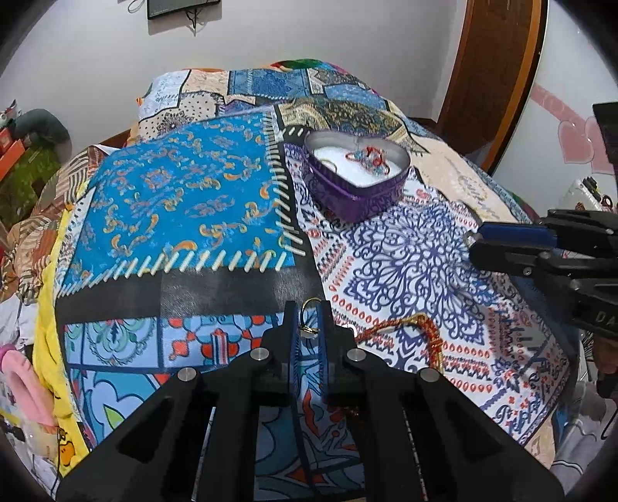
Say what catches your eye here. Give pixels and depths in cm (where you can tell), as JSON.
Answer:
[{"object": "silver hoop", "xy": [468, 238]}, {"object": "small gold ring", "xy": [308, 305]}, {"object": "patchwork bedspread", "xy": [185, 193], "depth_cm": 17.2}]

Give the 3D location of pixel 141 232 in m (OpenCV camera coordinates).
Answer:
(-0.121, -0.012, 0.140)

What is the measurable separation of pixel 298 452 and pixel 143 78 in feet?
5.164

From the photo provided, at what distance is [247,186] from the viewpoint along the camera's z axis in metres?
0.191

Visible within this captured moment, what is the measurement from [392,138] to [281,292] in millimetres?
302

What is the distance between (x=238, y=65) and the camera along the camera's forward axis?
3.385 ft

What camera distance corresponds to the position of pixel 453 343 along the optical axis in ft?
0.376

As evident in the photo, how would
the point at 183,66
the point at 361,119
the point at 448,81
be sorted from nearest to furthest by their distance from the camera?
the point at 361,119, the point at 183,66, the point at 448,81

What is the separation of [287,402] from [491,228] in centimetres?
15.1

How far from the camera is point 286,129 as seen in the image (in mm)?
240

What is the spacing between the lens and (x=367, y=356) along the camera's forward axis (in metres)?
0.078

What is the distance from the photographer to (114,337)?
93 millimetres

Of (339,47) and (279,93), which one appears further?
(339,47)

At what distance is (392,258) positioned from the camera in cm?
15.6

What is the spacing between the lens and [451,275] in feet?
0.476

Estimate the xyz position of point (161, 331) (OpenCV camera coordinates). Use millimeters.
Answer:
(-78, 44, 103)

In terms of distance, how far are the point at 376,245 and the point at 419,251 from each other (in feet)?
0.105

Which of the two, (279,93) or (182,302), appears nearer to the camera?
(182,302)
